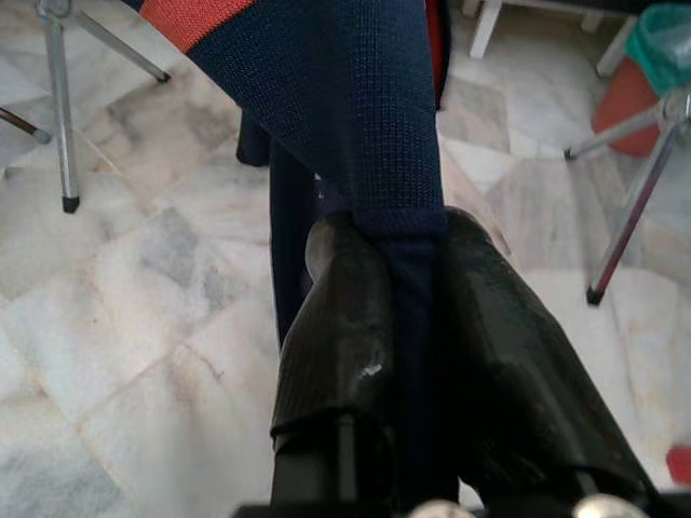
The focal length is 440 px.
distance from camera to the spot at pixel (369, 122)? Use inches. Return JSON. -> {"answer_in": 2.9}
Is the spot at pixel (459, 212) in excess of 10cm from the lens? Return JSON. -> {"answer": false}
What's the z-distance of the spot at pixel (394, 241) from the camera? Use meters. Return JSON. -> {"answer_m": 0.072}
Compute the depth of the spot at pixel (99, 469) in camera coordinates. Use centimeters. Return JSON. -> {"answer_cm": 65.0}
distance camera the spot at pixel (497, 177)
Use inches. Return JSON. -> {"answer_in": 40.5}
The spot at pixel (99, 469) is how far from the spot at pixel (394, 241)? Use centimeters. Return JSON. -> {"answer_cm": 76.6}
